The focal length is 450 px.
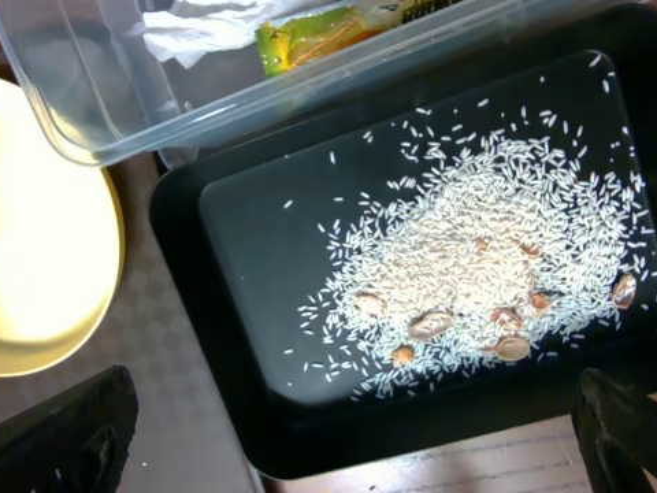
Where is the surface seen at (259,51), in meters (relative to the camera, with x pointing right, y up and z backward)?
(-0.036, 0.102, -0.233)

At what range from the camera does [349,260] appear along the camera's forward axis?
267mm

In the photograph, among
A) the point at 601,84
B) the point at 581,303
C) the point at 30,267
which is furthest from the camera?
the point at 30,267

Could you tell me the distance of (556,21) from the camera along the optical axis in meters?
0.22

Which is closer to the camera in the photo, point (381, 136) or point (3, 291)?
point (381, 136)

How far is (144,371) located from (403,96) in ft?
0.79

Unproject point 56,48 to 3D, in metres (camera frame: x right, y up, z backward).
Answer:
(-0.112, 0.082, -0.187)

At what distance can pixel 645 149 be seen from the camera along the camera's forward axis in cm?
23.0

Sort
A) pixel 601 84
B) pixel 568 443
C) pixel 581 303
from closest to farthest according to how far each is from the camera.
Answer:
1. pixel 601 84
2. pixel 581 303
3. pixel 568 443

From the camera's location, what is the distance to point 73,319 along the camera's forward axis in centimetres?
30.0

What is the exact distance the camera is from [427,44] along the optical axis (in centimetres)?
15.4

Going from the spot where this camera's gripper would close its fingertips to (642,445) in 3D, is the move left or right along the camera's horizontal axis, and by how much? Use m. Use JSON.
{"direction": "right", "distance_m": 0.048}

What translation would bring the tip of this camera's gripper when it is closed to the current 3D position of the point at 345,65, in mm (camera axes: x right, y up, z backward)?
(2, 98, -59)

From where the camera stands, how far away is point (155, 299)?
0.952ft

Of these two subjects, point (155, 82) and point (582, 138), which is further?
point (155, 82)

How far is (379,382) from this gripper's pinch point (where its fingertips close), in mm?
194

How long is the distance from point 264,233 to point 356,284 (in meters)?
0.06

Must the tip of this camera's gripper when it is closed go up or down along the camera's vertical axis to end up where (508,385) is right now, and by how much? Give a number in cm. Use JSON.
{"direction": "down", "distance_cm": 5.0}

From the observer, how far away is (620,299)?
249 mm

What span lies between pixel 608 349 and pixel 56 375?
0.36 meters

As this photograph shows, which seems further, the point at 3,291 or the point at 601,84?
the point at 3,291

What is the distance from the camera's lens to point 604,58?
227 millimetres

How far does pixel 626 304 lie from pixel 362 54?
0.700 feet

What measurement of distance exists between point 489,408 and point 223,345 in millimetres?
162

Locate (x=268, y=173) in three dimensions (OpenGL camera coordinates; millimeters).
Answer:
(-35, 43, -265)

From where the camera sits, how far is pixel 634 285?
24.6 centimetres

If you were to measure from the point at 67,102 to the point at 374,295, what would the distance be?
0.18 metres
